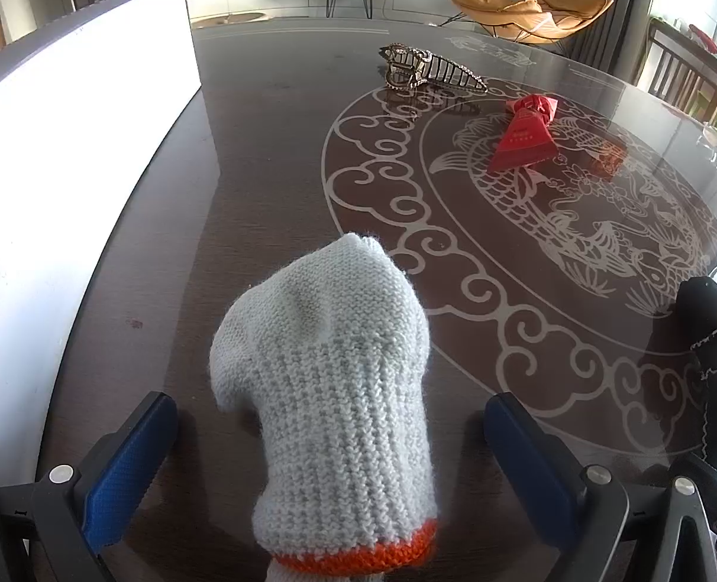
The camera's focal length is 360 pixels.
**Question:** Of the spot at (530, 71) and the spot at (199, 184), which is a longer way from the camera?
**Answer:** The spot at (530, 71).

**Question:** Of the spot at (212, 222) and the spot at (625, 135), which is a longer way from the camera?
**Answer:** The spot at (625, 135).

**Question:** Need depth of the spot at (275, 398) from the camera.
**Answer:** Roughly 8 cm.

